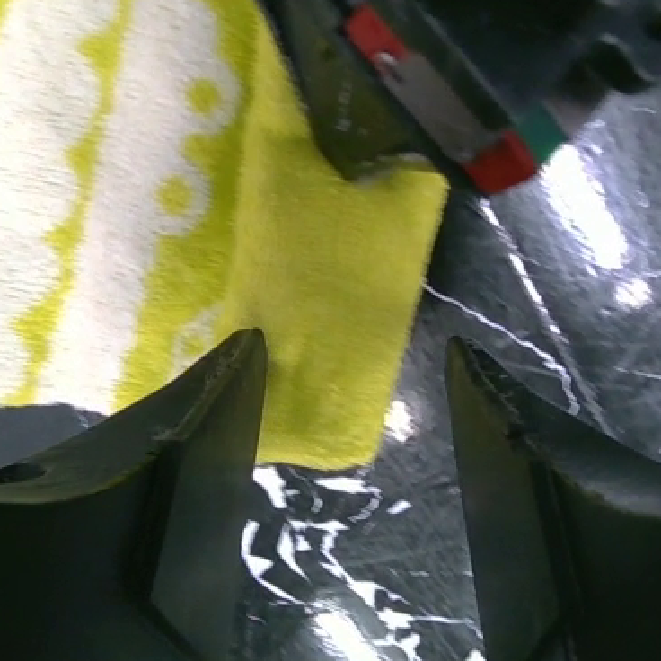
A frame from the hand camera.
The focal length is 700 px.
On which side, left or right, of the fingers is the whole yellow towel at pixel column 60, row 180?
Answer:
Left.
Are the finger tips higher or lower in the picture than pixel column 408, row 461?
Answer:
Higher.
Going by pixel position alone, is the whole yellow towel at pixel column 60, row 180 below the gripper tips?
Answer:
No.
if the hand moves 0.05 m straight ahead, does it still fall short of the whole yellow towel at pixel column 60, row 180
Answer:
No.
